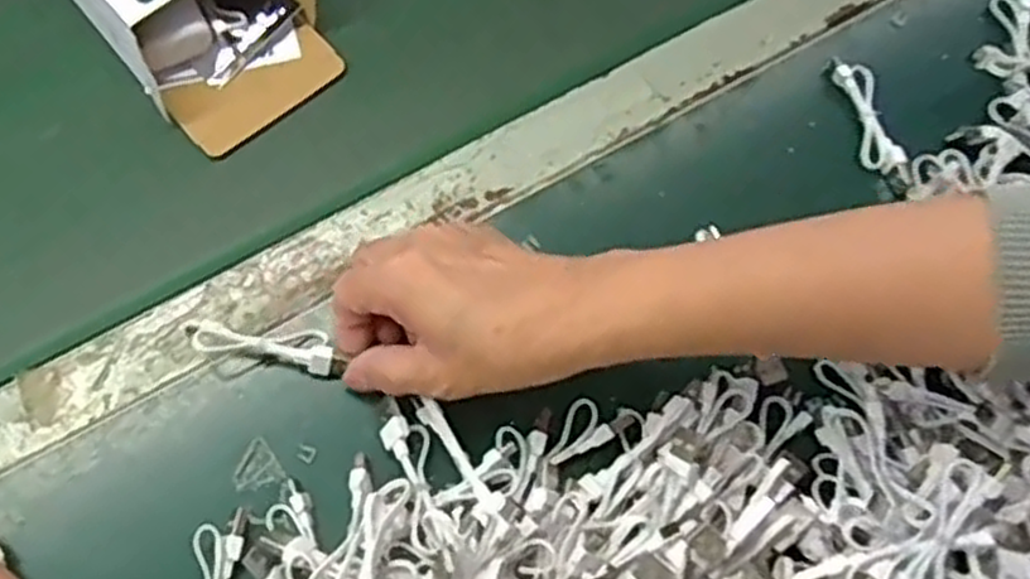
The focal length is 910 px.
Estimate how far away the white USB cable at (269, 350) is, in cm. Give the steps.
Opposite edges: (185, 326), (346, 360)
Physical span ≈ 7.7 cm
Span in the image = √((346 - 185)² + (360 - 326)²) = 165 px
Depth = focal length · physical span / span in the image = 910 · 7.7 / 165 = 42.5 cm
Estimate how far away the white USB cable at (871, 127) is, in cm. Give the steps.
Opposite edges: (840, 60), (899, 195)
Physical span ≈ 7.9 cm
Span in the image = √((899 - 840)² + (195 - 60)²) = 147 px
Depth = focal length · physical span / span in the image = 910 · 7.9 / 147 = 48.9 cm
